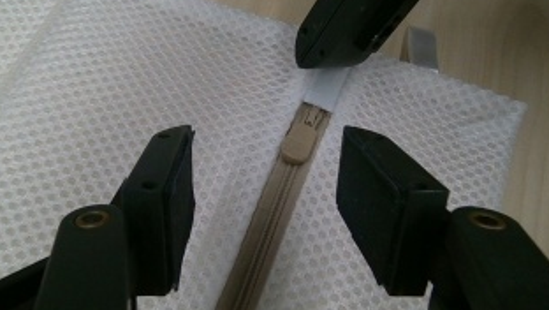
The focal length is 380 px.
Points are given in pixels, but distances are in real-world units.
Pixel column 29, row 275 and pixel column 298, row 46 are 11.1 centimetres apart.
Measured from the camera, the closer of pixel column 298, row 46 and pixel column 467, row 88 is pixel column 298, row 46.
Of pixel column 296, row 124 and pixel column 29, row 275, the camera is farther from pixel column 296, row 124.
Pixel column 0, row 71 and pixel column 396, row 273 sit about 15.6 centimetres from each other.
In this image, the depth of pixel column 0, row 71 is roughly 14.1 centimetres.
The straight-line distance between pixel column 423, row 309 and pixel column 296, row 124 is 8.0 centimetres.
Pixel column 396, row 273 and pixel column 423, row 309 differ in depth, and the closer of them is pixel column 396, row 273.
